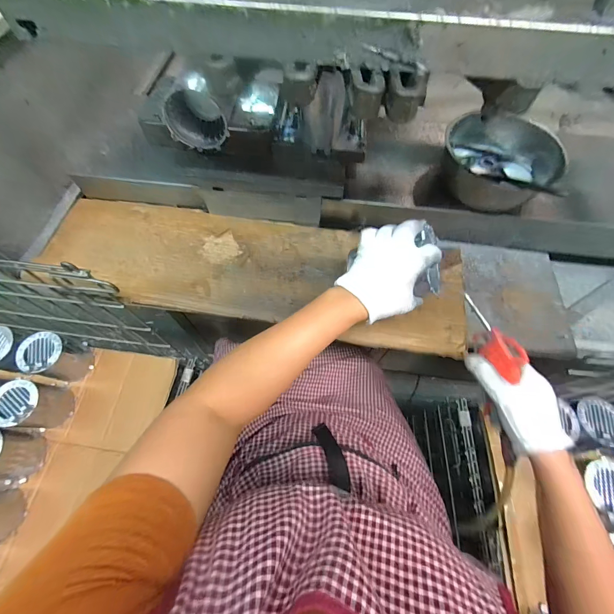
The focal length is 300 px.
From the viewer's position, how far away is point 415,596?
213 millimetres

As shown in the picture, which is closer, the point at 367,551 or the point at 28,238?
the point at 367,551

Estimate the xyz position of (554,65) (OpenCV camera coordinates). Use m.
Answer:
(0.221, -0.215, 0.272)

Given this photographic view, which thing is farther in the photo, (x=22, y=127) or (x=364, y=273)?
(x=22, y=127)

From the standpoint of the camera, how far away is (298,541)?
23.1 centimetres

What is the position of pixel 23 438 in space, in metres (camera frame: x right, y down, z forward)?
(-0.575, 0.267, 0.618)

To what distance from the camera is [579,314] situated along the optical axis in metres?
0.576

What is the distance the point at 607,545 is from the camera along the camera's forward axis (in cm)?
29.5

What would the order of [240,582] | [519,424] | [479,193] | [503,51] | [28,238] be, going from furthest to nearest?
[28,238]
[479,193]
[519,424]
[503,51]
[240,582]

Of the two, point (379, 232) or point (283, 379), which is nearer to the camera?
point (283, 379)

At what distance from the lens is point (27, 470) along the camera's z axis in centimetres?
63.9

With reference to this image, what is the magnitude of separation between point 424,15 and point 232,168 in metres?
0.342

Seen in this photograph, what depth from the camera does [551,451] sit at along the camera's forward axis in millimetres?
329

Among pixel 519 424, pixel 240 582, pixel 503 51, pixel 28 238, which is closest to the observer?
pixel 240 582

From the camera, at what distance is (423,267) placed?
0.373 meters

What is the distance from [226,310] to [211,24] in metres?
0.347

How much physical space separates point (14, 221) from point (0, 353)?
0.294 m

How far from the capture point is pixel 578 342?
0.544 m

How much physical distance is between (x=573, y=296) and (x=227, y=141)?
71.3 cm

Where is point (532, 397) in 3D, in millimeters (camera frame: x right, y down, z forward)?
(262, 105, 354)

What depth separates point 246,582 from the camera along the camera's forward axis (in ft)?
0.618

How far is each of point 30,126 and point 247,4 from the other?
514 millimetres

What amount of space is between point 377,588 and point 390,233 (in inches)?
13.84
